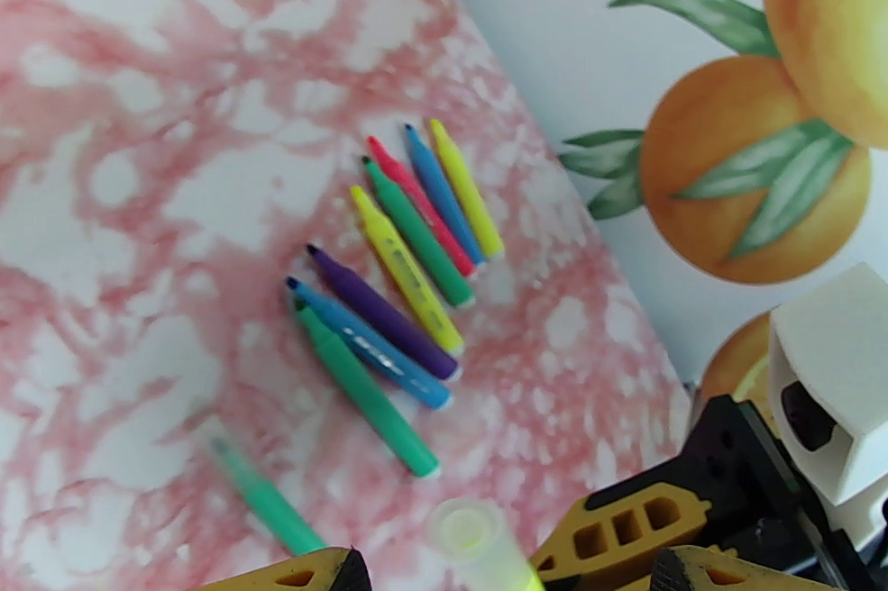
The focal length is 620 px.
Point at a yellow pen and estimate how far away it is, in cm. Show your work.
Location: (380, 231)
Edge pixels: (352, 188), (457, 354)
Apparent span = √((457 − 352)² + (354 − 188)²) = 196 px
Actual span ≈ 12.1 cm
Depth = focal length × actual span / apparent span = 620 × 12.1 / 196 = 38.3 cm
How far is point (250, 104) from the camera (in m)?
0.326
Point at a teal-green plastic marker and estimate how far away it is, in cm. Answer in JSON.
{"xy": [340, 361], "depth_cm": 30.2}
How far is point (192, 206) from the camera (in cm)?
27.1
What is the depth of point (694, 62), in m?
0.602
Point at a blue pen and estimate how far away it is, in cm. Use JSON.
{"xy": [332, 313], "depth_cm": 30.8}
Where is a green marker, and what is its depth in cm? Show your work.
Location: (453, 285)
Edge pixels: (364, 157), (465, 304)
Apparent span = √((465 − 364)² + (304 − 157)²) = 178 px
Actual span ≈ 11.7 cm
Depth = focal length × actual span / apparent span = 620 × 11.7 / 178 = 40.8 cm
